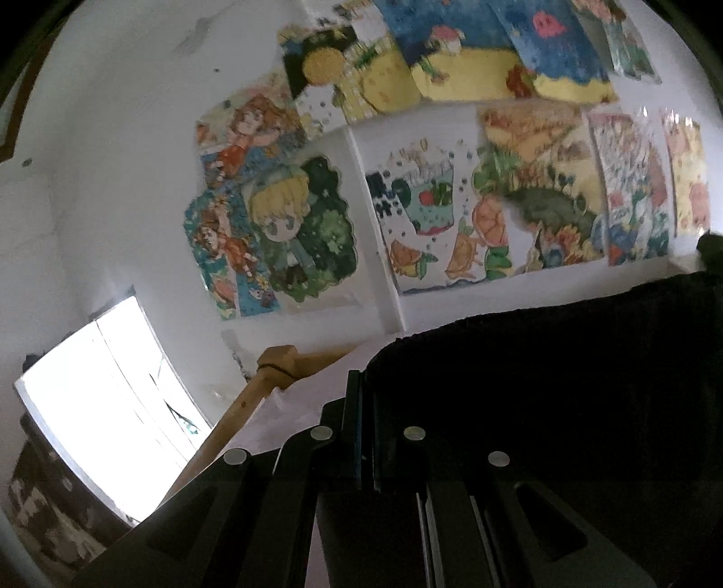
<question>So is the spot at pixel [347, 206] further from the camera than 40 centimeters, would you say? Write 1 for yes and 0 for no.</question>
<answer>1</answer>
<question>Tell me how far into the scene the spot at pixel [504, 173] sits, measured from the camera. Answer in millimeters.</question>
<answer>463 millimeters</answer>
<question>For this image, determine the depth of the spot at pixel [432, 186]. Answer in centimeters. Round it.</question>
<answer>51 centimeters</answer>
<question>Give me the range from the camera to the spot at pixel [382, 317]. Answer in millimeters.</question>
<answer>650 millimeters</answer>
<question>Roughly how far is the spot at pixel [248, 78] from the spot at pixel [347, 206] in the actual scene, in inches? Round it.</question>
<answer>17 inches</answer>
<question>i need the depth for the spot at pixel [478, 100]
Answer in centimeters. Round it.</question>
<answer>40 centimeters</answer>
